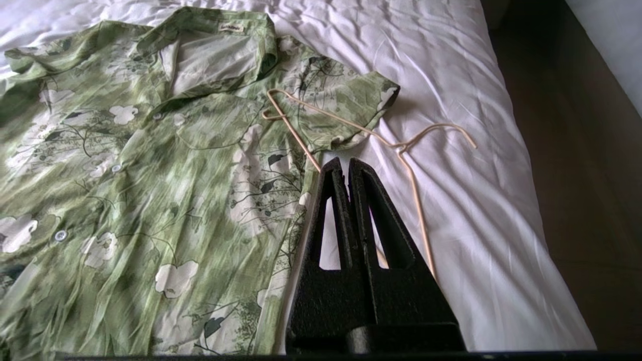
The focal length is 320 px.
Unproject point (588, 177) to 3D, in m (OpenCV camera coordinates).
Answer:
(0.879, -0.016, 1.064)

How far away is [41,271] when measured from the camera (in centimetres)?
33.8

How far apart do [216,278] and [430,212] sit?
0.25 metres

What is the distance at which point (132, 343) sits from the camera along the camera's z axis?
0.31m

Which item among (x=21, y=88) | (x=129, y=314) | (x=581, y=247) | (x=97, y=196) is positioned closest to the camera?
(x=129, y=314)

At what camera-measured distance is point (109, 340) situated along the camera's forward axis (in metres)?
0.31

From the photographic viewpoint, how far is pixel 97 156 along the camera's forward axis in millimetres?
440

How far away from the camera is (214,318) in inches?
12.58

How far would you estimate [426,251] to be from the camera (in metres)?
0.36

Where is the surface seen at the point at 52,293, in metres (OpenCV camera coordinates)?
(-0.277, 0.113, 0.327)

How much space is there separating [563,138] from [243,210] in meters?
1.28

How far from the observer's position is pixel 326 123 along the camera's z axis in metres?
0.48

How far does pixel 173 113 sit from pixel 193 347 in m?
0.34

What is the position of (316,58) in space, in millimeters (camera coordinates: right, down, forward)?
(-12, -206, 537)

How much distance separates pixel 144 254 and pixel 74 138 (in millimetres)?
232

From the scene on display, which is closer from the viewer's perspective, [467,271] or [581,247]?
[467,271]

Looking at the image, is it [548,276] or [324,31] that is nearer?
[548,276]

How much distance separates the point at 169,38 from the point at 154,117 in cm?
19.6

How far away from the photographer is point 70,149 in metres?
0.44

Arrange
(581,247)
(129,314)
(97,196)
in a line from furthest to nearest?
(581,247)
(97,196)
(129,314)

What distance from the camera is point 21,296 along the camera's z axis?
1.064 feet

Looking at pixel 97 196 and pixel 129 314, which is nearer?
pixel 129 314

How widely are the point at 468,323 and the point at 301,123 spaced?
324 mm
